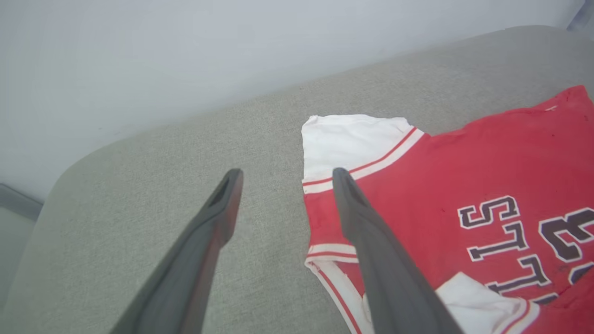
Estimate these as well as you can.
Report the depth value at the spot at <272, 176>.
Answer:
Roughly 298 mm.
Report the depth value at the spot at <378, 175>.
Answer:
Roughly 273 mm.
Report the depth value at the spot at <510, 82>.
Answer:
Roughly 357 mm.
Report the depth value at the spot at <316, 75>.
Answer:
Roughly 621 mm.
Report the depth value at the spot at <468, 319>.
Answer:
Roughly 177 mm.
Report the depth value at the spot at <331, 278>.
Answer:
Roughly 219 mm.
